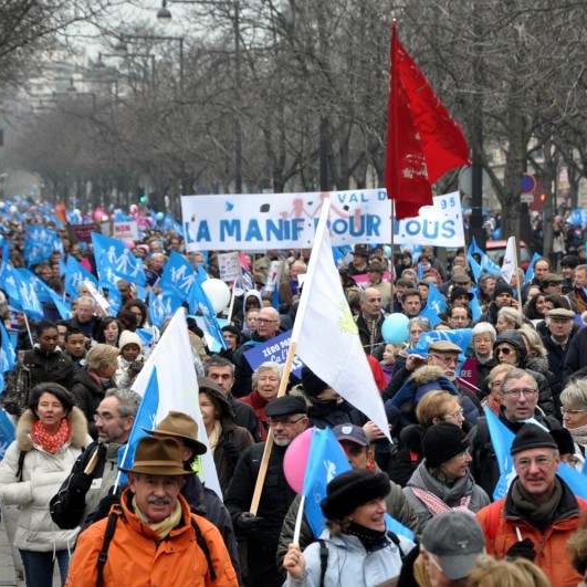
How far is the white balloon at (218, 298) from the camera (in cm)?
3252.9
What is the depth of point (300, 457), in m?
12.941
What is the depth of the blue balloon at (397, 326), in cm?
2280.6
